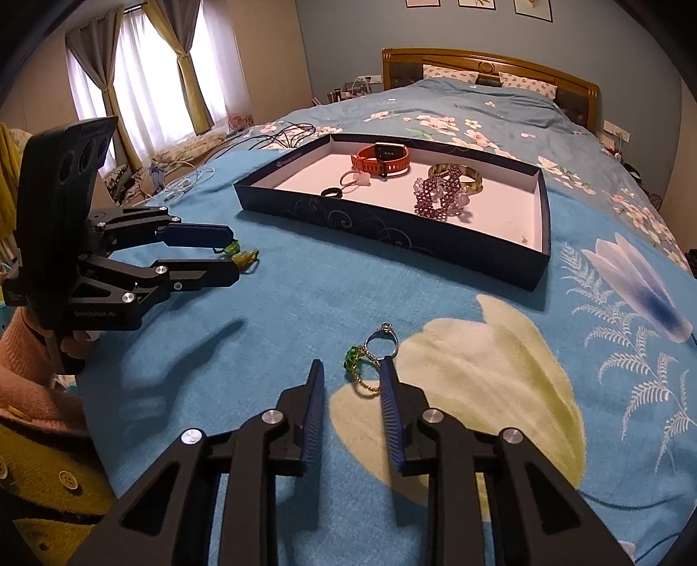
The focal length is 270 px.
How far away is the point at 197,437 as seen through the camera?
0.203 ft

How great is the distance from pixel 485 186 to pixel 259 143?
0.860 m

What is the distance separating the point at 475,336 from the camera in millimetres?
137

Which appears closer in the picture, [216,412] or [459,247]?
[216,412]

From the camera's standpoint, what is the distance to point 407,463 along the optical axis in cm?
6.4

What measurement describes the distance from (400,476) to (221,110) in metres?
3.003

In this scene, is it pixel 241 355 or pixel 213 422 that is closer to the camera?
pixel 213 422

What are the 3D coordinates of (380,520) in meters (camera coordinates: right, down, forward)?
(0.013, 0.092, 0.084)

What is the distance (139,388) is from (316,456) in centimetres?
13.6

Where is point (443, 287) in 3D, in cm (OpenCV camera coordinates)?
(6.0, -0.9, 16.4)

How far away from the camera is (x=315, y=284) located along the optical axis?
0.179m

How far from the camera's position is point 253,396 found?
0.130 metres

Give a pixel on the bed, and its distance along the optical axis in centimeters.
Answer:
[304, 304], 16.9 centimeters

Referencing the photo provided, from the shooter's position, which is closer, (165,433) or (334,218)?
(165,433)

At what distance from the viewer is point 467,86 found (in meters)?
1.251

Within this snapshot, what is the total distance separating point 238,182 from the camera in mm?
256

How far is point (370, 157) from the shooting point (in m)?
0.312

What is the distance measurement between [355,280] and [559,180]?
0.644 metres
